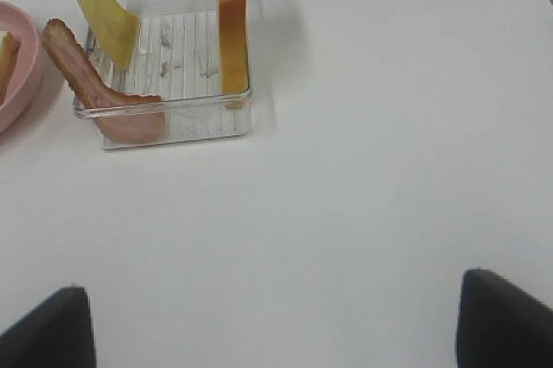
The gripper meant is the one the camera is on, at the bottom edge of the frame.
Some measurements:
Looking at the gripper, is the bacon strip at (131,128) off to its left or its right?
Measured against the claw, the bacon strip at (131,128) lies left.
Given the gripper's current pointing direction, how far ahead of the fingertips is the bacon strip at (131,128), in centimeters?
Counting only the direction the gripper points, the bacon strip at (131,128) is ahead of the jaw tips by 34.1 centimetres.
